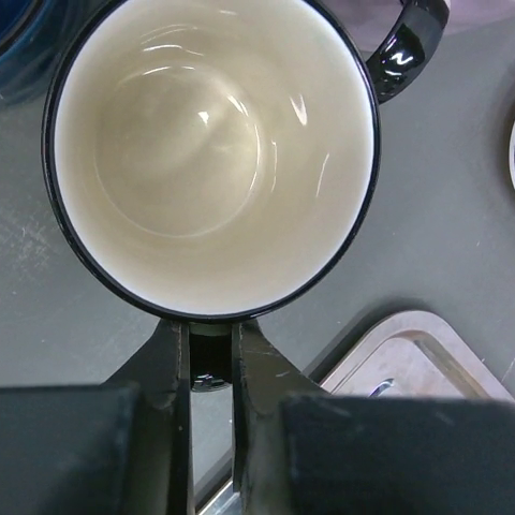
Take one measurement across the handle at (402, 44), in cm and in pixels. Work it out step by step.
True size ≈ 1.4 cm
Edges: (388, 36), (429, 60)
Size in the image = √((429 - 388)² + (60 - 36)²) = 48 px
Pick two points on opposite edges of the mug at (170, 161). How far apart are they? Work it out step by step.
True size ≈ 8.6 cm
Edges: (43, 161), (379, 161)
Size in the image = 379 - 43 = 336 px
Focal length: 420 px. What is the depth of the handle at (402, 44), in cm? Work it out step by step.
Depth = focal length × true size / size in the image = 420 × 1.4 / 48 = 12.2 cm
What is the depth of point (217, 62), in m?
0.127
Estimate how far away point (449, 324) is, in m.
0.234
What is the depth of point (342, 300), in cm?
22.4
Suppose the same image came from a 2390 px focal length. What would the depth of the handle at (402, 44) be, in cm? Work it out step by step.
Depth = focal length × true size / size in the image = 2390 × 1.4 / 48 = 69.7 cm
